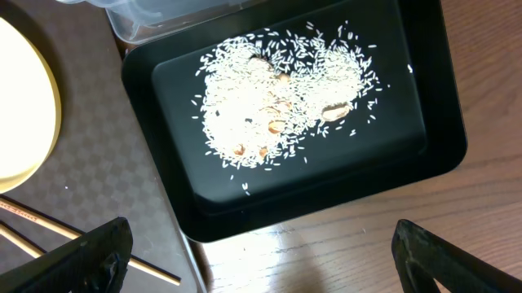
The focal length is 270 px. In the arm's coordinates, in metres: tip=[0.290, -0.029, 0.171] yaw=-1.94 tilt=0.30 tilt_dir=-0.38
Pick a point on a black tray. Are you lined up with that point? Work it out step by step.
Black tray: at (404, 149)
Spot straight below the gripper: (258, 156)
Error right in the image: about 0.152 m
Error up in the image: about 0.009 m
Image right, in the arm's axes = (cos(yaw), sin(yaw)) = (cos(-1.94), sin(-1.94)) = (-0.361, -0.933)
Image up, in the arm's axes = (-sin(yaw), cos(yaw)) = (0.933, -0.361)
Move = error right * image right + error up * image up = 0.152 * (-0.361, -0.933) + 0.009 * (0.933, -0.361) = (-0.046, -0.145) m
Goal = tip + move = (0.290, -0.029) + (-0.046, -0.145) = (0.244, -0.174) m
Distance to move = sqrt((-0.046)^2 + (-0.145)^2) = 0.152 m
Lined up (within 0.02 m)? 0.152 >= 0.02, so no
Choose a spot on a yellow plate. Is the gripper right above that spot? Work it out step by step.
Yellow plate: at (29, 96)
Spot straight below the gripper: (258, 156)
Error right in the image: about -0.230 m
Error up in the image: about 0.060 m
Image right, in the arm's axes = (cos(yaw), sin(yaw)) = (cos(-1.94), sin(-1.94)) = (-0.361, -0.933)
Image up, in the arm's axes = (-sin(yaw), cos(yaw)) = (0.933, -0.361)
Move = error right * image right + error up * image up = -0.230 * (-0.361, -0.933) + 0.060 * (0.933, -0.361) = (0.139, 0.193) m
Goal = tip + move = (0.290, -0.029) + (0.139, 0.193) = (0.429, 0.164) m
Distance to move = sqrt(0.139^2 + 0.193^2) = 0.238 m
Lined up (within 0.02 m)? 0.238 >= 0.02, so no
